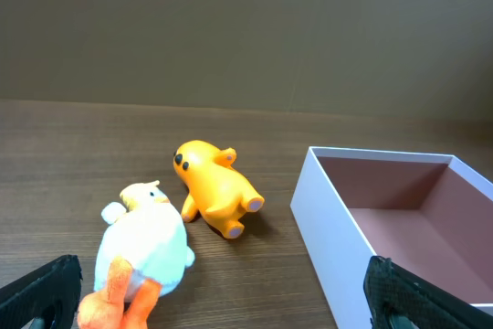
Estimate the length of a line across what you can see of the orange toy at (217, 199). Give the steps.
Physical size ≈ 13.0 cm
Edges: (184, 143), (239, 235)
Apparent size = sqrt((239 - 184)^2 + (235 - 143)^2) = 107 px
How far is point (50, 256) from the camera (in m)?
0.29
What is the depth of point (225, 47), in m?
0.56
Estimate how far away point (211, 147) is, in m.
0.36
